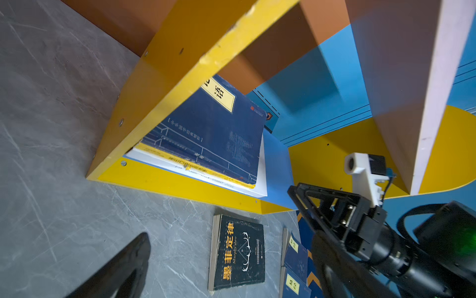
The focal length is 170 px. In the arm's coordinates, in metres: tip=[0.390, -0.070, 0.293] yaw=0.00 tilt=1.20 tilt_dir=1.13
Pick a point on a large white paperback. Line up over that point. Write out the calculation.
Large white paperback: at (136, 154)
Where the gripper would land: (93, 250)
Gap right in the image ≈ -0.026 m, after correcting for the viewing angle (in raw pixels, the point is right of the landing spot)
Gap up in the image ≈ 0.086 m
Image right, in the arm's axes = (cos(yaw), sin(yaw)) = (cos(0.00), sin(0.00)) = (1.000, 0.000)
Image up, in the arm's axes = (-sin(yaw), cos(yaw)) = (0.000, 1.000)
Move = gap right × image right + gap up × image up = -0.026 × (1.000, 0.000) + 0.086 × (0.000, 1.000) = (-0.026, 0.086) m
Goal = tip + move = (0.390, -0.070) + (-0.026, 0.086) = (0.364, 0.016) m
Distance to move = √((-0.026)² + 0.086²) = 0.090 m
Lined up already (within 0.02 m)? 0.090 ≥ 0.02, so no
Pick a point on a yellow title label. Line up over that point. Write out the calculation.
Yellow title label: at (217, 91)
Where the gripper would land: (93, 250)
Gap right in the image ≈ 0.040 m
Gap up in the image ≈ 0.193 m
Image right, in the arm's axes = (cos(yaw), sin(yaw)) = (cos(0.00), sin(0.00)) = (1.000, 0.000)
Image up, in the arm's axes = (-sin(yaw), cos(yaw)) = (0.000, 1.000)
Move = gap right × image right + gap up × image up = 0.040 × (1.000, 0.000) + 0.193 × (0.000, 1.000) = (0.040, 0.193) m
Goal = tip + move = (0.390, -0.070) + (0.040, 0.193) = (0.430, 0.123) m
Distance to move = √(0.040² + 0.193²) = 0.197 m
Lined up already (within 0.02 m)? 0.197 ≥ 0.02, so no
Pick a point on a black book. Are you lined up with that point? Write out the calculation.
Black book: at (237, 255)
Where the gripper would land: (93, 250)
Gap right in the image ≈ 0.316 m
Gap up in the image ≈ -0.010 m
Image right, in the arm's axes = (cos(yaw), sin(yaw)) = (cos(0.00), sin(0.00)) = (1.000, 0.000)
Image up, in the arm's axes = (-sin(yaw), cos(yaw)) = (0.000, 1.000)
Move = gap right × image right + gap up × image up = 0.316 × (1.000, 0.000) + (-0.010) × (0.000, 1.000) = (0.316, -0.010) m
Goal = tip + move = (0.390, -0.070) + (0.316, -0.010) = (0.706, -0.080) m
Distance to move = √(0.316² + (-0.010)²) = 0.316 m
Lined up (within 0.02 m)? 0.316 ≥ 0.02, so no
